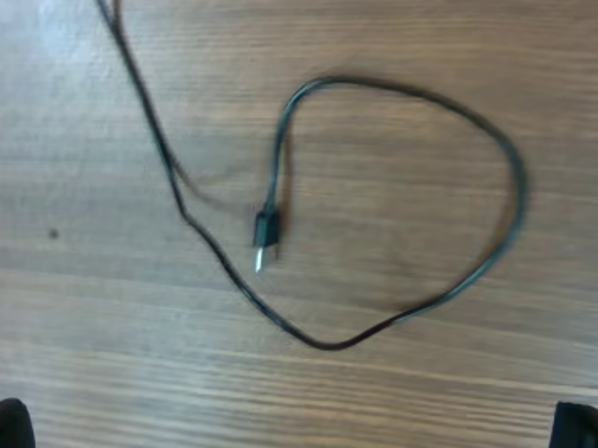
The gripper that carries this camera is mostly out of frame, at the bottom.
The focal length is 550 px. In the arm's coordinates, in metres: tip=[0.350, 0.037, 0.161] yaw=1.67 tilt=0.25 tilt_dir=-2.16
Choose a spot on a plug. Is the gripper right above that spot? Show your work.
Plug: pixel (265, 231)
Spot straight below the gripper: (371, 207)
Offset right in the image ≈ -0.051 m
Offset up in the image ≈ -0.013 m
Image right, in the arm's axes = (cos(yaw), sin(yaw)) = (cos(1.67), sin(1.67)) = (-0.099, 0.995)
Image up, in the arm's axes = (-sin(yaw), cos(yaw)) = (-0.995, -0.099)
Move = offset right × image right + offset up × image up = -0.051 × (-0.099, 0.995) + (-0.013) × (-0.995, -0.099) = (0.018, -0.049) m
Target = tip + move = (0.350, 0.037) + (0.018, -0.049) = (0.368, -0.012) m
Distance to move = √(0.018² + (-0.049)²) = 0.052 m
Lined up (within 0.02 m)? 0.052 ≥ 0.02, so no
